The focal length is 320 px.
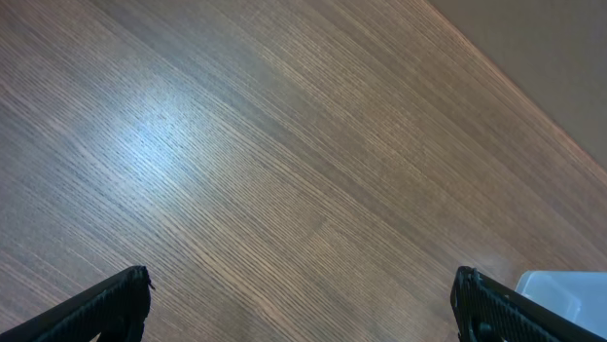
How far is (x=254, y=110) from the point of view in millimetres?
298

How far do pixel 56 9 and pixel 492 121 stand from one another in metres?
0.452

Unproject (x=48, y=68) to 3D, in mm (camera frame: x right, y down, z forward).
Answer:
(-215, -86, 263)

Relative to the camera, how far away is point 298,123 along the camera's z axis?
12.05 inches

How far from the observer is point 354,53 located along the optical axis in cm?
33.7

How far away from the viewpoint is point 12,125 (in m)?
0.249

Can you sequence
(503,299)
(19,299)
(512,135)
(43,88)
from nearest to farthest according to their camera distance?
1. (503,299)
2. (19,299)
3. (43,88)
4. (512,135)

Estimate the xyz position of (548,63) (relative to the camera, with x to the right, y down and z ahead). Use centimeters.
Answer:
(26.5, -11.6, 33.7)

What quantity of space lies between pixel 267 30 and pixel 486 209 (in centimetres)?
29.8

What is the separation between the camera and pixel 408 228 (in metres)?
0.313

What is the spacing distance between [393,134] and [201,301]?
23.9 cm

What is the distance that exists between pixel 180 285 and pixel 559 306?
38.2cm

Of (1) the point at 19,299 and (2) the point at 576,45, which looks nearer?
(1) the point at 19,299

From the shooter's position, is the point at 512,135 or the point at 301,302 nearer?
the point at 301,302

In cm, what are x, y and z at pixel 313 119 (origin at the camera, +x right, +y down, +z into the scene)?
(1.0, -5.1, 31.1)

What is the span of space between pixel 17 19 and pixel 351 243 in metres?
0.348

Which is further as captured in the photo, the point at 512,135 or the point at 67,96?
the point at 512,135

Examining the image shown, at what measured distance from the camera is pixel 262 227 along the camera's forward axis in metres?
0.280

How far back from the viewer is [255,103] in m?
0.300

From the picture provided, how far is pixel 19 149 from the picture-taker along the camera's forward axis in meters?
0.247

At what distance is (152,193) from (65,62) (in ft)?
0.442

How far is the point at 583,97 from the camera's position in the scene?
341mm

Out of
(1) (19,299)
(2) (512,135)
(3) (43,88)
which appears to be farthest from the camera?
(2) (512,135)
